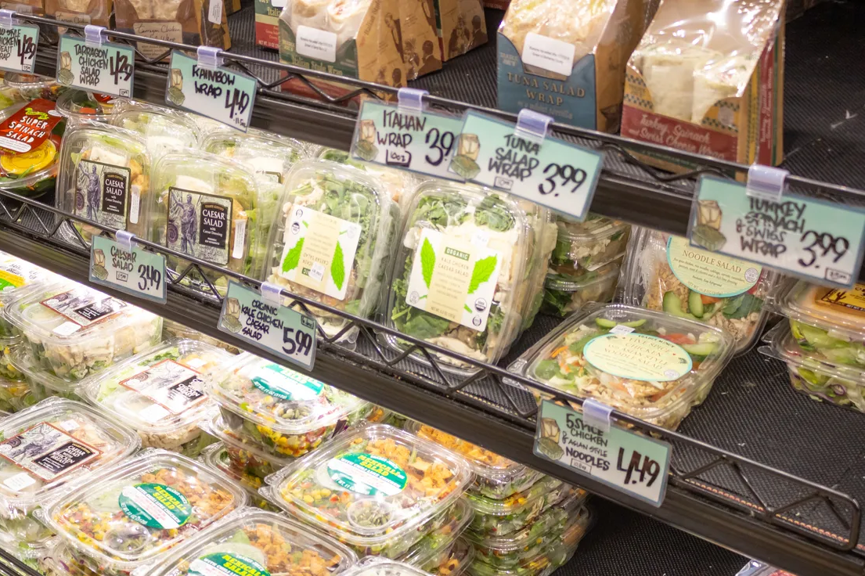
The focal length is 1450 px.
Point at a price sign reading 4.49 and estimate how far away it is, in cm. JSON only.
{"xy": [603, 452], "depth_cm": 122.4}
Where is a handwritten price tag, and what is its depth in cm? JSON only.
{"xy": [528, 166], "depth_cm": 120.7}
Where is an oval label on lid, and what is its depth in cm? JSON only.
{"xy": [638, 358], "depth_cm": 137.6}
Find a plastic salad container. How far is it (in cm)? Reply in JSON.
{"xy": [632, 361], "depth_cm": 137.3}
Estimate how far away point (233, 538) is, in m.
1.619
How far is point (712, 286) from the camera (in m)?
1.418
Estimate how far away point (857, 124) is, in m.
1.241
